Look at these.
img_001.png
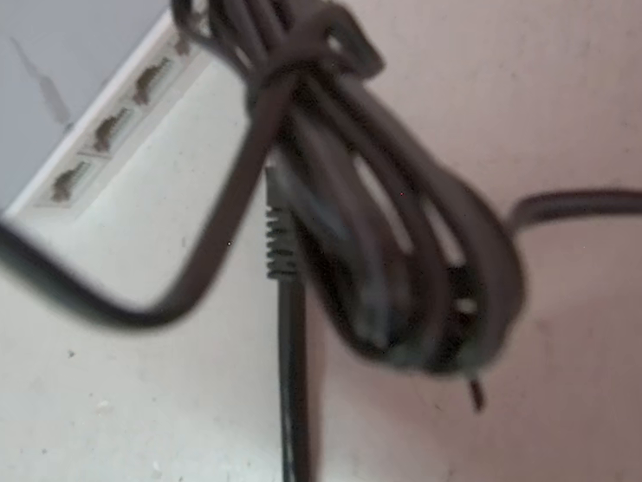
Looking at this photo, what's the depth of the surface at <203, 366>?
about 13.8cm
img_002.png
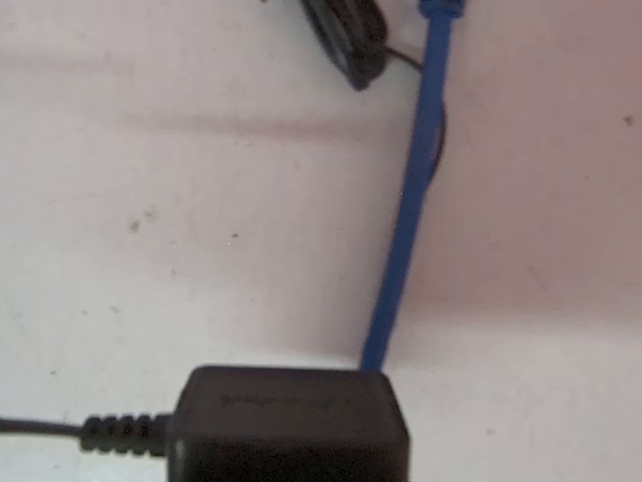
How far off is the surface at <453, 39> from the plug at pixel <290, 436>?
about 11.0cm
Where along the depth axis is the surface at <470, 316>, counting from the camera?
about 15.8cm
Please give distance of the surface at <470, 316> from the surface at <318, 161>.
about 5.5cm
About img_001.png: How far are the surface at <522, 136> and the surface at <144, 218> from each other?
about 8.8cm
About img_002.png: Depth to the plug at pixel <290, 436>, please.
about 8.4cm
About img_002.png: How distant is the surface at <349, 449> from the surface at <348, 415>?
about 0.7cm
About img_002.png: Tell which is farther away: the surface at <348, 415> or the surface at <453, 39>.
the surface at <453, 39>
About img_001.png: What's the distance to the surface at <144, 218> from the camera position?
about 14.2cm
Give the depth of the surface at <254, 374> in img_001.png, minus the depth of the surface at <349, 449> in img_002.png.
5.1cm
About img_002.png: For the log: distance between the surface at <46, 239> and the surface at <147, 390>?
about 4.9cm
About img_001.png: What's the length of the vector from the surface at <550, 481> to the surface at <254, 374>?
about 6.2cm
